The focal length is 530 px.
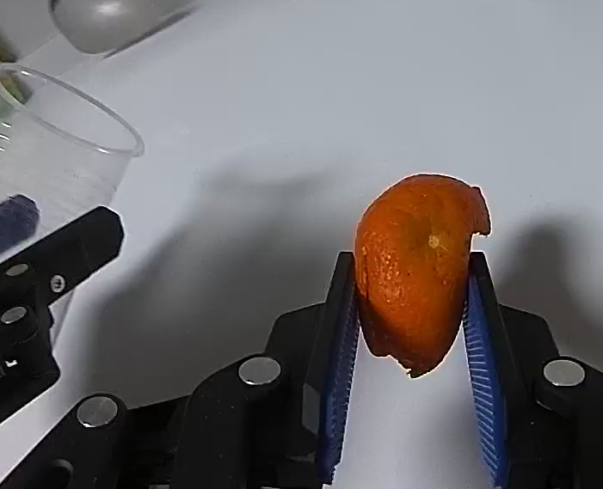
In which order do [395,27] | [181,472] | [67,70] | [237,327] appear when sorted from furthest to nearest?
[67,70]
[395,27]
[237,327]
[181,472]

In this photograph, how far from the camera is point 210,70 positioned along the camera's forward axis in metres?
0.356

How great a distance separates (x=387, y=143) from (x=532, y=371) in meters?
0.169

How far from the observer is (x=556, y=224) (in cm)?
17.1

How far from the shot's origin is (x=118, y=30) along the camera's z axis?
43.1 centimetres

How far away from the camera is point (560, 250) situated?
0.165 metres

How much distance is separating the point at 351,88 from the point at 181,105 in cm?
12.7

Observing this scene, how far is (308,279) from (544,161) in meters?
0.104

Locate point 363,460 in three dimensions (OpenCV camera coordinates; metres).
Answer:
(0.016, 0.068, 0.156)

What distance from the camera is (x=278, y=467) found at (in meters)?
0.075

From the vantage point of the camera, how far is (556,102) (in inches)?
7.98

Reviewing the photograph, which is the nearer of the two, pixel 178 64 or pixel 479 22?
pixel 479 22

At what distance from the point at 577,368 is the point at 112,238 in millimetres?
149

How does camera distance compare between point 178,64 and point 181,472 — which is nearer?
point 181,472

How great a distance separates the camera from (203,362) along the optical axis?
20.5 centimetres

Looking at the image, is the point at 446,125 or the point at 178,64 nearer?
the point at 446,125

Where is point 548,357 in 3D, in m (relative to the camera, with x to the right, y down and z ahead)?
(0.040, 0.020, 0.081)

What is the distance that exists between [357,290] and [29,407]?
0.207 metres

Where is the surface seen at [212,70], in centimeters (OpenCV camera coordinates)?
(-6.5, -11.8, 35.2)

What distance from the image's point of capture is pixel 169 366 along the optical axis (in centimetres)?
21.1

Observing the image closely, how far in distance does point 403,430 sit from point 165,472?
3.80 inches

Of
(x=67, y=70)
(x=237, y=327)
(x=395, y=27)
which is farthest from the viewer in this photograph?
(x=67, y=70)

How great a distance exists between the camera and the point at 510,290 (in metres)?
0.166
